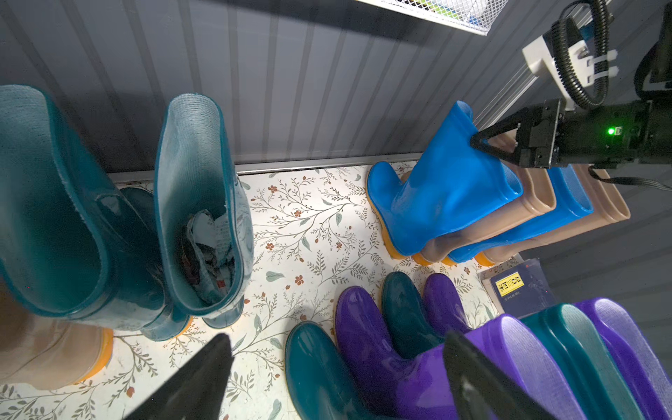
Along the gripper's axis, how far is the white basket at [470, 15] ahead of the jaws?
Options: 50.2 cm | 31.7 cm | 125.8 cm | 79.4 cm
31.7 cm
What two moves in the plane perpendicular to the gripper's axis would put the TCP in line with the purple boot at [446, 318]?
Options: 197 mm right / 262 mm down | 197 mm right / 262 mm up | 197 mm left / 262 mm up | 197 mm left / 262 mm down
197 mm right / 262 mm down
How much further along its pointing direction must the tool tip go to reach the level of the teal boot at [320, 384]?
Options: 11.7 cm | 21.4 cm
11.7 cm
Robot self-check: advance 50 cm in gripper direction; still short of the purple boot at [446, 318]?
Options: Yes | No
No
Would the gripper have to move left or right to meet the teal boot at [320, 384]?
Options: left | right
left
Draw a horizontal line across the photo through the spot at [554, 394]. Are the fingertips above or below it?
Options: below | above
above
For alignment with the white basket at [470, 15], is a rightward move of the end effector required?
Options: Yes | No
Yes
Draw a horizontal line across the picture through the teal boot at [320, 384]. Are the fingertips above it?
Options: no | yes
yes
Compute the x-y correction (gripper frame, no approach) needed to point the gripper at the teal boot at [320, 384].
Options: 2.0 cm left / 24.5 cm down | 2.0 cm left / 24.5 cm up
2.0 cm left / 24.5 cm down
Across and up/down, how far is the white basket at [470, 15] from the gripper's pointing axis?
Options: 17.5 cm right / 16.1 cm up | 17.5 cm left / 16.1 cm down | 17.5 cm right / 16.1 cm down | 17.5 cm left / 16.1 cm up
17.5 cm right / 16.1 cm up
